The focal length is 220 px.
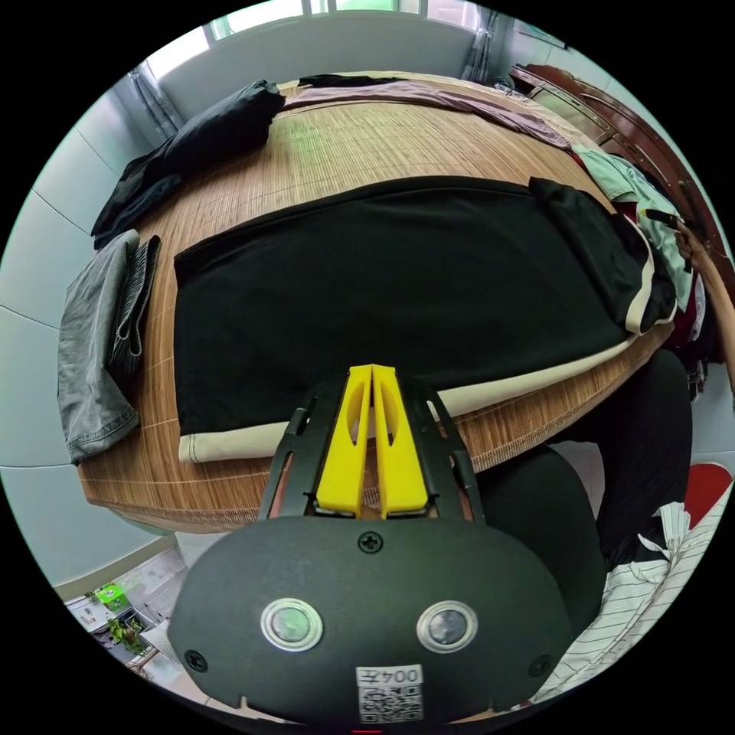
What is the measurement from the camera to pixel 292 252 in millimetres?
208

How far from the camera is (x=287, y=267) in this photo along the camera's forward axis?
0.205 metres

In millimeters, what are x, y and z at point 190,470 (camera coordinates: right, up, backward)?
(-207, -110, -182)

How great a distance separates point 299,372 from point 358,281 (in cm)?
10.5

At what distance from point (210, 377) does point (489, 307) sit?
0.989 ft

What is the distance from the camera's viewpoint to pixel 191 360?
0.195 meters

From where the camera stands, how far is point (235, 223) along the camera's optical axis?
9.07 inches

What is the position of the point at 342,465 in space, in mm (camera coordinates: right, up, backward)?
(-10, -32, -72)

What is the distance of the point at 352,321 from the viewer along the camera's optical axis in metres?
0.198

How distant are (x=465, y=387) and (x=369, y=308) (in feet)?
0.373

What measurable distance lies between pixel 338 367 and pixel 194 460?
18.5 cm

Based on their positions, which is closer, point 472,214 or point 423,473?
point 423,473

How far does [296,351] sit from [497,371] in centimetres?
19.0

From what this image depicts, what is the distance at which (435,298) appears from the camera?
0.653 feet

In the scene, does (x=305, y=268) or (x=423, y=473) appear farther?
(x=305, y=268)

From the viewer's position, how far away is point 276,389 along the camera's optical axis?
19.1cm

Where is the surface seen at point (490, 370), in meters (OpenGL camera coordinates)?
(0.113, 0.004, -0.185)

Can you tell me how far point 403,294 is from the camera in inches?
7.88

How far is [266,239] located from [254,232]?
25 mm

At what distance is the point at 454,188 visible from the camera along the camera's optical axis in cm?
21.6
